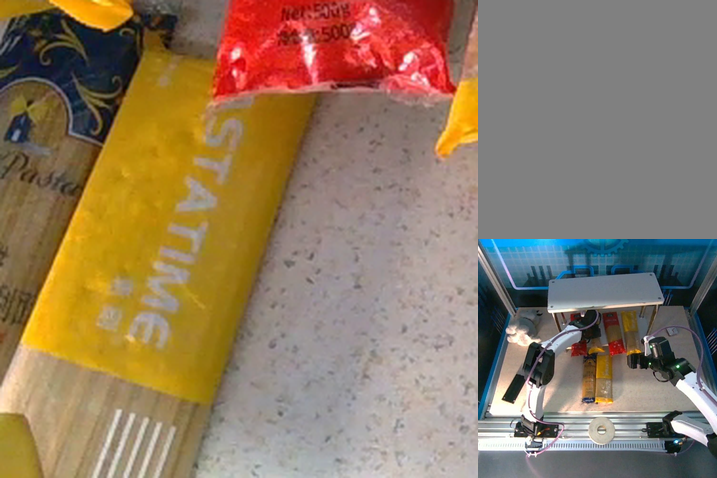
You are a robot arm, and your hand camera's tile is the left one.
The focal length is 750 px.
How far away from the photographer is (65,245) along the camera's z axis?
1.087ft

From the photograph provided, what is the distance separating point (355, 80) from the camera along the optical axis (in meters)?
0.243

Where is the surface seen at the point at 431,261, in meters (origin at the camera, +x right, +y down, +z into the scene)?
(0.078, 0.010, 0.297)

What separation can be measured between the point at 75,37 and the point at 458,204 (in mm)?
188

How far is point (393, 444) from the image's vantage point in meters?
0.287

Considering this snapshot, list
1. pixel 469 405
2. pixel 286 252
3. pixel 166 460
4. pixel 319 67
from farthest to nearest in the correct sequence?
pixel 286 252 > pixel 166 460 > pixel 469 405 > pixel 319 67

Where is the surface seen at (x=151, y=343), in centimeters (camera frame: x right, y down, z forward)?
(-3.3, 4.0, 30.7)

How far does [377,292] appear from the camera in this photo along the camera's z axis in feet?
0.994

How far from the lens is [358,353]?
300 mm

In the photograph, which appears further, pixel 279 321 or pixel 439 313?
pixel 279 321

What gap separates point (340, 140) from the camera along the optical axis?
0.324m

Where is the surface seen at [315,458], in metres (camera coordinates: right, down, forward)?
(0.030, 0.085, 0.298)

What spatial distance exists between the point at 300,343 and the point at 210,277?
0.149 feet

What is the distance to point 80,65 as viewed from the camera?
1.133 ft

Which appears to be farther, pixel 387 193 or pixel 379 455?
pixel 387 193

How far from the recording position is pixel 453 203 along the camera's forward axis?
299 millimetres

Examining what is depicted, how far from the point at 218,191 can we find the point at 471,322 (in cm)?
11.5

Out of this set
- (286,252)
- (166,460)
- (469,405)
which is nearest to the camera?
(469,405)

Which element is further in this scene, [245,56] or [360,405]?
[360,405]

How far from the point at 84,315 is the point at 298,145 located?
0.111 metres

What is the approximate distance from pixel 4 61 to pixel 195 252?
13.5cm

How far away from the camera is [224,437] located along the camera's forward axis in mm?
314

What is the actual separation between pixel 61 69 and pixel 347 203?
0.142 meters
